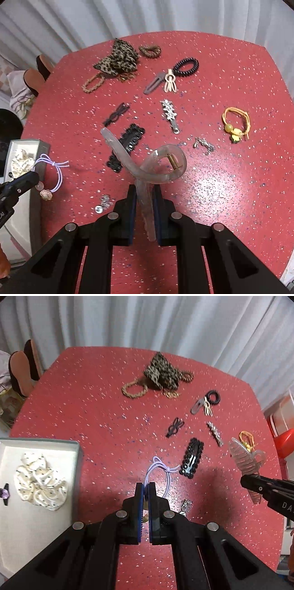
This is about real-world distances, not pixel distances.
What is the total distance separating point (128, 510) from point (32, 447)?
0.781ft

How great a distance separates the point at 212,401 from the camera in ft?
1.072

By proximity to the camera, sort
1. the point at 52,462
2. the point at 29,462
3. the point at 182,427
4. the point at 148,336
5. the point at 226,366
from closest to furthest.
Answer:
the point at 29,462
the point at 52,462
the point at 182,427
the point at 148,336
the point at 226,366

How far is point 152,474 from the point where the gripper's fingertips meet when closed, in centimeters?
10.1

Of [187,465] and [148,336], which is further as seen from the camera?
[148,336]

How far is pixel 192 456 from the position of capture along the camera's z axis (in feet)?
0.817

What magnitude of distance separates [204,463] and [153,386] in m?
0.210

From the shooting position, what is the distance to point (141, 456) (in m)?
0.240

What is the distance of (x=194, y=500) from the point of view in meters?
0.220

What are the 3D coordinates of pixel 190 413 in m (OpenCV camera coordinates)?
(0.099, -0.069, 0.304)

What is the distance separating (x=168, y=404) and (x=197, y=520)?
24.5 centimetres

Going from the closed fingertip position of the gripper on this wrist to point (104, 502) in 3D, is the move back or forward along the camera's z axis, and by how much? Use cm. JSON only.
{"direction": "forward", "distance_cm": 6.8}

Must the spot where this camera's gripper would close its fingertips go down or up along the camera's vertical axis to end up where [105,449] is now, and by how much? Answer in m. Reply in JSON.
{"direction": "up", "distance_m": 0.031}

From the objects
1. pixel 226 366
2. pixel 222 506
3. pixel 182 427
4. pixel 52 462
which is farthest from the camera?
pixel 226 366

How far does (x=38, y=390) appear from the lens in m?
0.266

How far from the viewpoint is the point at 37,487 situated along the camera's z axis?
0.502 ft

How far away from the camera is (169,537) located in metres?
0.060

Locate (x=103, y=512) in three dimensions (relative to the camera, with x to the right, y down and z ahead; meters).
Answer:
(-0.068, 0.107, 0.189)

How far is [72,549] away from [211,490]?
0.251 m

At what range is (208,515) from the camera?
21.1 cm

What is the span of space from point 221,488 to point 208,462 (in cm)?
6.1

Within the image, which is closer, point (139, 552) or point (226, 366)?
point (139, 552)

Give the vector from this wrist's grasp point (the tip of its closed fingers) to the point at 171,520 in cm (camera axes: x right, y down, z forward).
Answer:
(1.4, -0.1, -6.2)

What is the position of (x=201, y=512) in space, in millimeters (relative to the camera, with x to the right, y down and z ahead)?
(98, 122, 212)

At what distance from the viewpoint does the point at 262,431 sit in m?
0.349

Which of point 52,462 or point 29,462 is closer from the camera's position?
point 29,462

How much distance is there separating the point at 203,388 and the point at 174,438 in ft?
0.678
